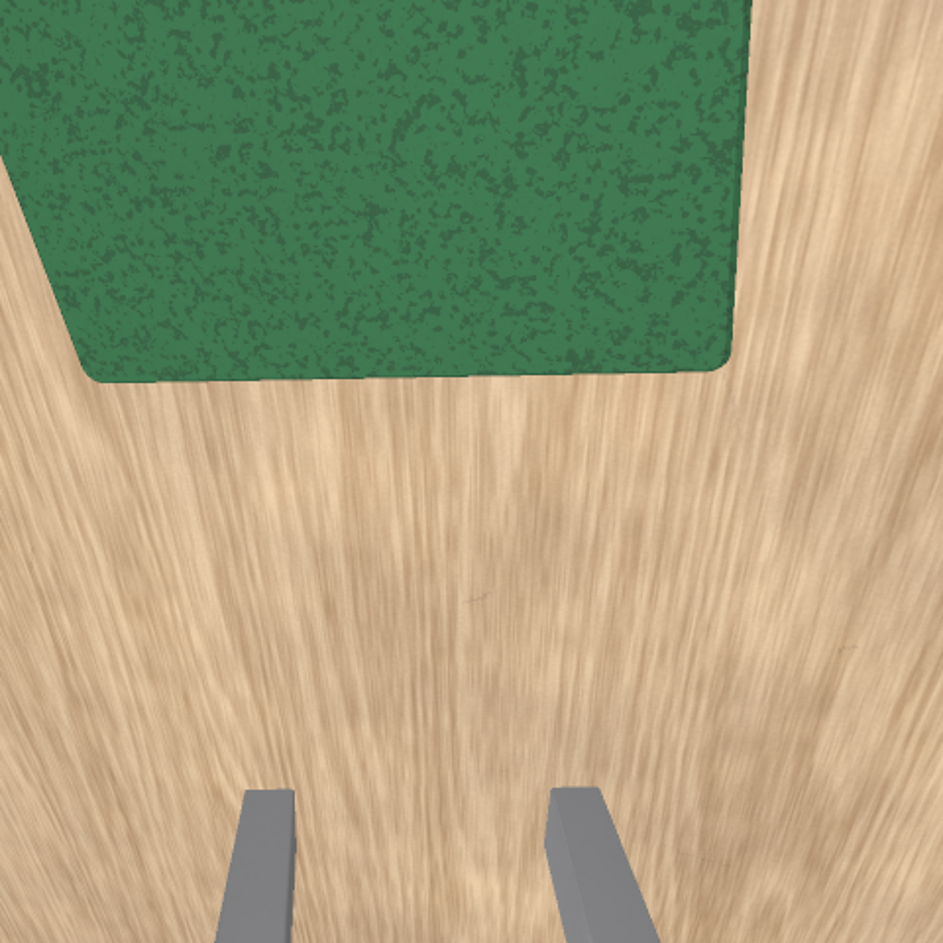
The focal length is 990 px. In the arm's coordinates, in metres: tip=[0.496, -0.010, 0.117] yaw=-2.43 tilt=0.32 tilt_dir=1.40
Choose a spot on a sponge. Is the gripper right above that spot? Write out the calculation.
Sponge: pixel (374, 181)
Where the gripper would land: (502, 442)
Error right in the picture ~ -0.022 m
Error up in the picture ~ 0.064 m
Picture right, in the arm's axes = (cos(yaw), sin(yaw)) = (cos(-2.43), sin(-2.43)) = (-0.757, -0.653)
Picture up, in the arm's axes = (-sin(yaw), cos(yaw)) = (0.653, -0.757)
Move = error right * picture right + error up * picture up = -0.022 * (-0.757, -0.653) + 0.064 * (0.653, -0.757) = (0.058, -0.034) m
New position = tip + move = (0.496, -0.010) + (0.058, -0.034) = (0.554, -0.044) m
Length of the move = sqrt(0.058**2 + (-0.034)**2) = 0.067 m
Lined up (within 0.02 m)? 0.067 >= 0.02, so no
